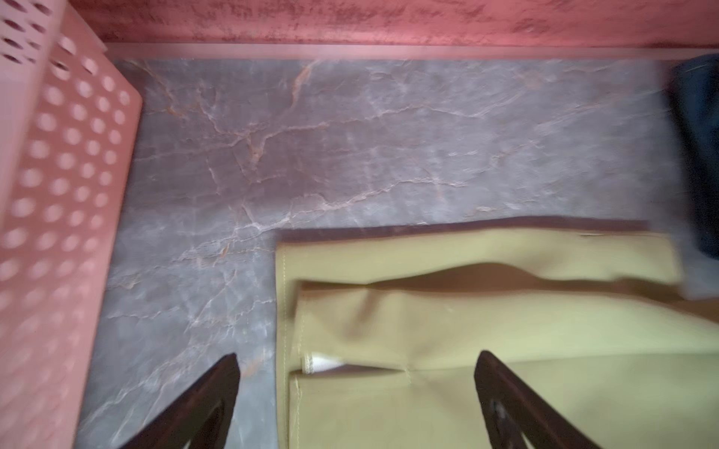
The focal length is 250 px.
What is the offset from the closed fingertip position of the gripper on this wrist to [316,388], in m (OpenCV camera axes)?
(-0.030, 0.069, 0.101)

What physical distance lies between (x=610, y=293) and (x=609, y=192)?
12.4cm

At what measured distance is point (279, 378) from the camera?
7.83 inches

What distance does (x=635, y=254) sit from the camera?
0.815 ft

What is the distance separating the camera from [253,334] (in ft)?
0.66

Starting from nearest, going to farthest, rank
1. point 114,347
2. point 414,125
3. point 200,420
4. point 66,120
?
point 200,420
point 66,120
point 114,347
point 414,125

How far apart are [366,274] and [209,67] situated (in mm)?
223

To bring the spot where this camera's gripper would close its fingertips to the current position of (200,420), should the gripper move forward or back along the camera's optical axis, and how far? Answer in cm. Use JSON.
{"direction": "back", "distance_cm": 2.1}

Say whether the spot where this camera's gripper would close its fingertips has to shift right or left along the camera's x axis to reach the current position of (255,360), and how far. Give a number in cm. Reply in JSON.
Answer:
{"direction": "left", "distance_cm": 7.9}

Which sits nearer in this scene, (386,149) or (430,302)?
(430,302)

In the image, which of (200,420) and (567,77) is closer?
(200,420)

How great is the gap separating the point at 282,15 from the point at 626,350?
0.40 meters

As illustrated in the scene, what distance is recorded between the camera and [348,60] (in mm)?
251

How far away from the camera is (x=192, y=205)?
0.21 metres

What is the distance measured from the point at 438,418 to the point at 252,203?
21.8 cm

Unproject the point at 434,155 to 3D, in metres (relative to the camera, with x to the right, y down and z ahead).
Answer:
(0.077, -0.062, 0.250)

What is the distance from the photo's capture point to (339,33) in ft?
0.83

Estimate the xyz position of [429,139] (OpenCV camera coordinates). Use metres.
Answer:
(0.072, -0.078, 0.252)

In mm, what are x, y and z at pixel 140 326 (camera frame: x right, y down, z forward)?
(-162, 73, 189)

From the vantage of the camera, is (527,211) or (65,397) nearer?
(65,397)

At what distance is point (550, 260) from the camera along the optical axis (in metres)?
0.23

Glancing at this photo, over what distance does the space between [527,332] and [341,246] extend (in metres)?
0.16

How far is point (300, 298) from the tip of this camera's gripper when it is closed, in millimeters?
112

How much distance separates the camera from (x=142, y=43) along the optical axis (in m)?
0.22

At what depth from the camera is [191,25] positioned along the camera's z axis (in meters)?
0.23

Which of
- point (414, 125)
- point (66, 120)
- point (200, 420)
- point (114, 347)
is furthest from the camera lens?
point (414, 125)

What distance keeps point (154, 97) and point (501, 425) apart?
0.995 ft
